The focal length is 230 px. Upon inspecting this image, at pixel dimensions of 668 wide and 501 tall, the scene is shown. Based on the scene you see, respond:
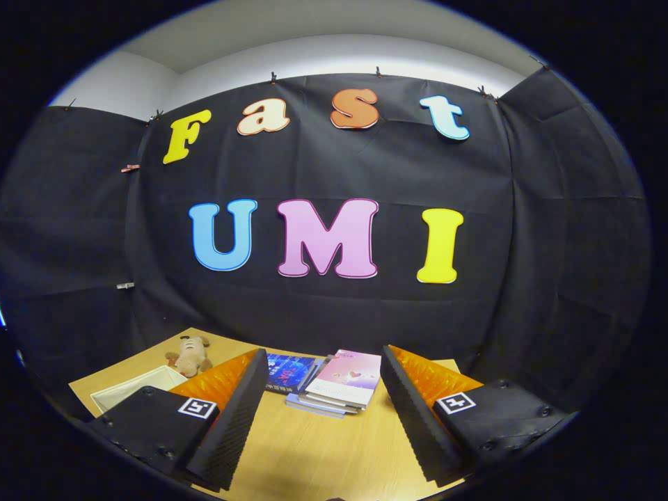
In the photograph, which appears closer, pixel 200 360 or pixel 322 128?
pixel 200 360

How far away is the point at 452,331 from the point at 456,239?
1.416ft

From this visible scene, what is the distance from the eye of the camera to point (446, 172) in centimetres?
78.5

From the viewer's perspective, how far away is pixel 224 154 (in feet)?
2.87

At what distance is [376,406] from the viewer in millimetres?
464

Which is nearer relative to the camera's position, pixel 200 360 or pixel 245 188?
pixel 200 360

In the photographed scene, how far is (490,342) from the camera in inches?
30.51

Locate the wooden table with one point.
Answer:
(319, 452)

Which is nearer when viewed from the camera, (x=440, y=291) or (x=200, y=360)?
(x=200, y=360)

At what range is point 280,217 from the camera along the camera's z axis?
85.4 centimetres

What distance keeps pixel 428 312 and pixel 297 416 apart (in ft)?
2.06

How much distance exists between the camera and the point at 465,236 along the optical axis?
2.567 ft

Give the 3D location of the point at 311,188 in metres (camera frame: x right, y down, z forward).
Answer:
(-0.084, -0.268, 0.835)

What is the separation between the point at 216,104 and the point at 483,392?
146.8cm

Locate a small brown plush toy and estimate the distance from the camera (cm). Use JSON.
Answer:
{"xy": [191, 356], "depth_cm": 59.0}

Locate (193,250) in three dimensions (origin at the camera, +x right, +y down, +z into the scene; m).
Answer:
(-0.640, -0.004, 0.908)

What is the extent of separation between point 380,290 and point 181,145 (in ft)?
4.21

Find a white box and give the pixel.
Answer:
[123, 390]

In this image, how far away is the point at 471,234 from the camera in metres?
0.78

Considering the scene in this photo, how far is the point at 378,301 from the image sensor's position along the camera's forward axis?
82.0 cm
